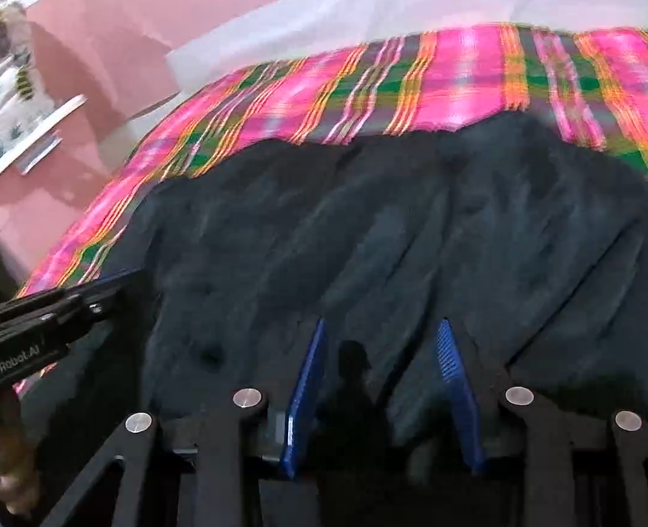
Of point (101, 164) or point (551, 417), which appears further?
point (101, 164)

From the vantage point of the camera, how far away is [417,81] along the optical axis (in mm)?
466

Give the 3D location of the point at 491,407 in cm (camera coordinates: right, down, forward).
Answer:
(3.4, 3.1, 6.9)

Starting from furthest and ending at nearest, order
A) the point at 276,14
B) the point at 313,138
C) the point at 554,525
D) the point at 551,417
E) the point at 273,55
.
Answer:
the point at 273,55 → the point at 276,14 → the point at 313,138 → the point at 551,417 → the point at 554,525

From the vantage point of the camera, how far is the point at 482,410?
6.9cm

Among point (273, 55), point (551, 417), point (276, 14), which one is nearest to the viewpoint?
point (551, 417)

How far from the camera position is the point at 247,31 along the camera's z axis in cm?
73.5

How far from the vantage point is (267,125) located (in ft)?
1.730

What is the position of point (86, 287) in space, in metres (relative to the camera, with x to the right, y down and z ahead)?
(-0.126, 0.015, 0.167)

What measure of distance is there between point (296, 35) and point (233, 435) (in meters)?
0.827

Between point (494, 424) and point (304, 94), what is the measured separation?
0.576m

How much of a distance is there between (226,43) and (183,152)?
0.409 meters

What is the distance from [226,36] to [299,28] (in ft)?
0.688

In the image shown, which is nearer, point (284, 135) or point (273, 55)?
point (284, 135)

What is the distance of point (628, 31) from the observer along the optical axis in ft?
1.234

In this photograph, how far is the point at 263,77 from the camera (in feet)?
2.315

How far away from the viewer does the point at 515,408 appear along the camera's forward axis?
2.58 inches

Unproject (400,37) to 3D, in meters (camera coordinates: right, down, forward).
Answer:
(0.133, -0.430, 0.605)

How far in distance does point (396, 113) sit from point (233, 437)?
43.9 centimetres

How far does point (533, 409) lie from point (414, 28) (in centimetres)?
72.7

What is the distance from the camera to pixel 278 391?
0.081 m

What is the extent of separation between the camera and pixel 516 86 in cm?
38.3

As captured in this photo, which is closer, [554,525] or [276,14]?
[554,525]
